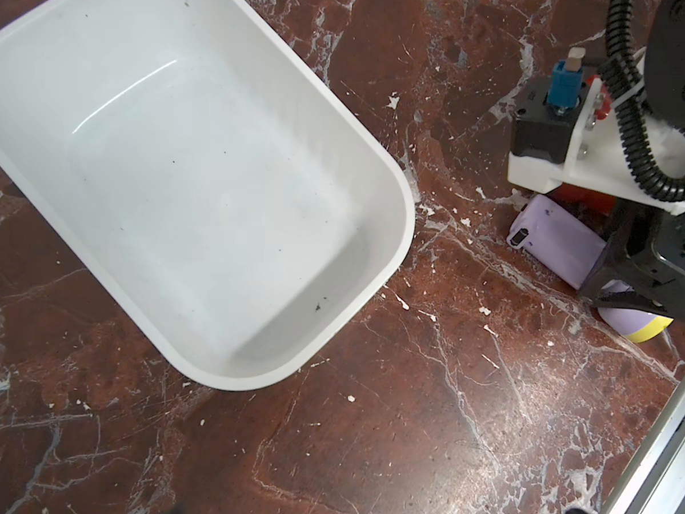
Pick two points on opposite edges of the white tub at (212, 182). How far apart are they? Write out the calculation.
Real size ≈ 16.5 cm
Edges: (81, 259), (303, 63)
Size in the image = √((303 - 81)² + (259 - 63)²) = 296 px
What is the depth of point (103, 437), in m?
0.242
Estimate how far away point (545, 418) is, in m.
0.281
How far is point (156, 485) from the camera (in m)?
0.240
